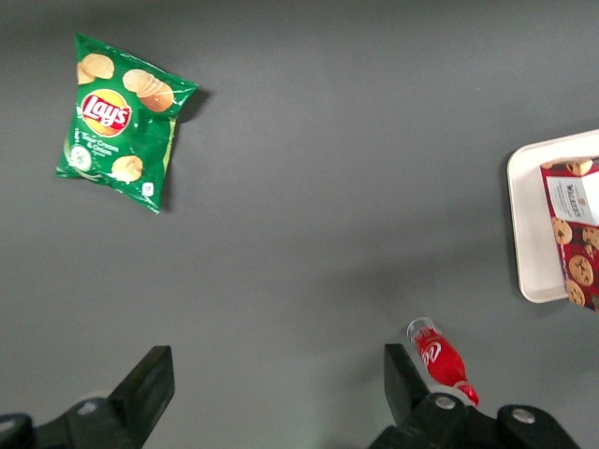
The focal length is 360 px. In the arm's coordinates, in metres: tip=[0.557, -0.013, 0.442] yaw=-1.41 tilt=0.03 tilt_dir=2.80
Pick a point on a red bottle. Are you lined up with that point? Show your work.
Red bottle: at (441, 359)
Spot straight below the gripper: (296, 210)
Offset right in the image ≈ 0.208 m
Offset up in the image ≈ -0.202 m
Image right, in the arm's axes = (cos(yaw), sin(yaw)) = (cos(-1.41), sin(-1.41)) = (0.160, -0.987)
Image up, in the arm's axes = (-sin(yaw), cos(yaw)) = (0.987, 0.160)
Move = offset right × image right + offset up × image up = 0.208 × (0.160, -0.987) + (-0.202) × (0.987, 0.160) = (-0.166, -0.238) m
Target = tip + move = (0.557, -0.013) + (-0.166, -0.238) = (0.391, -0.251) m
Distance to move = √((-0.166)² + (-0.238)²) = 0.290 m
Lined up (within 0.02 m)? 0.290 ≥ 0.02, so no
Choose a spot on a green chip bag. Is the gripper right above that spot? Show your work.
Green chip bag: at (124, 120)
Spot straight below the gripper: (296, 210)
Offset right in the image ≈ -0.231 m
Offset up in the image ≈ 0.137 m
Image right, in the arm's axes = (cos(yaw), sin(yaw)) = (cos(-1.41), sin(-1.41)) = (0.160, -0.987)
Image up, in the arm's axes = (-sin(yaw), cos(yaw)) = (0.987, 0.160)
Move = offset right × image right + offset up × image up = -0.231 × (0.160, -0.987) + 0.137 × (0.987, 0.160) = (0.098, 0.250) m
Target = tip + move = (0.557, -0.013) + (0.098, 0.250) = (0.655, 0.237) m
Distance to move = √(0.098² + 0.250²) = 0.269 m
Lined up (within 0.02 m)? 0.269 ≥ 0.02, so no
